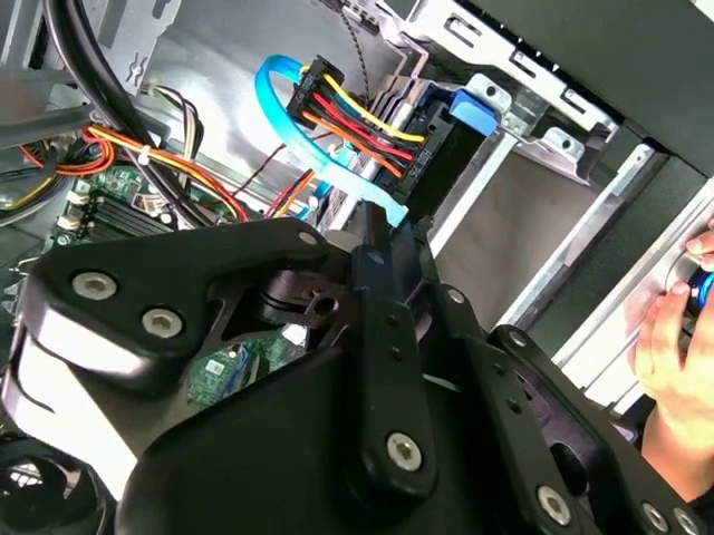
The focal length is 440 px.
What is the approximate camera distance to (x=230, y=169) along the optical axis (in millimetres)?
322

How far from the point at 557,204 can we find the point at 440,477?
178 mm

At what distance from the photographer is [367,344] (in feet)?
0.273

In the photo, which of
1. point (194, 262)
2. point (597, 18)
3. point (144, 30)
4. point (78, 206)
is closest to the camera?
point (194, 262)

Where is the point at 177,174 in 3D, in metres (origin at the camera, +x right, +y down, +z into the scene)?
(-0.102, -0.052, 0.253)

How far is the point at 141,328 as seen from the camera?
0.067m

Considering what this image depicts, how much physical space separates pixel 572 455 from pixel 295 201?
0.713 feet

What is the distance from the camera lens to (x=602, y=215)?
166 millimetres

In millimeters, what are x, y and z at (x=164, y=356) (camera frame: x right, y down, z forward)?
(-28, 14, 65)

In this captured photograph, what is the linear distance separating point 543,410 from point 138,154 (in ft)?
0.675

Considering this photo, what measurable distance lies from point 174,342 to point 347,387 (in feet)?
0.100

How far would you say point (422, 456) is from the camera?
0.215 feet

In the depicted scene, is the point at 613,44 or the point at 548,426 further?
the point at 613,44

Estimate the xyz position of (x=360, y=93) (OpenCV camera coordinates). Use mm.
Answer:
(4, -117, 300)

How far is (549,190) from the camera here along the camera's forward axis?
22.9cm

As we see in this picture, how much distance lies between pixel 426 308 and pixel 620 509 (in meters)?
0.060

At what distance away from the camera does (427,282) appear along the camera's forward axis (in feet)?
0.416

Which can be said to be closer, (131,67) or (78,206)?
(131,67)

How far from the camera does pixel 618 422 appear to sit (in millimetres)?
432

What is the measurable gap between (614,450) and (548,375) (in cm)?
2.3

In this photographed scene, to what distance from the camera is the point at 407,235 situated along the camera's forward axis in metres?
0.151

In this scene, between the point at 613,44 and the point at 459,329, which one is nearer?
the point at 459,329

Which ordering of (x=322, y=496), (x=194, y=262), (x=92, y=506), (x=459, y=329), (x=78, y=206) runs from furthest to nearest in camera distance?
(x=92, y=506) > (x=78, y=206) > (x=459, y=329) > (x=194, y=262) > (x=322, y=496)
